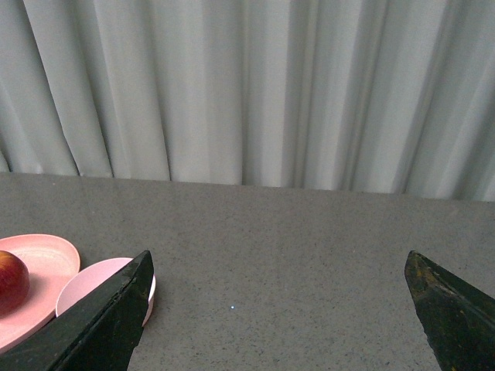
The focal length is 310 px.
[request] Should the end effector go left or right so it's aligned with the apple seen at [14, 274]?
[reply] Left
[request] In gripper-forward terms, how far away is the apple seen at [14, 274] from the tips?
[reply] 8.5 in
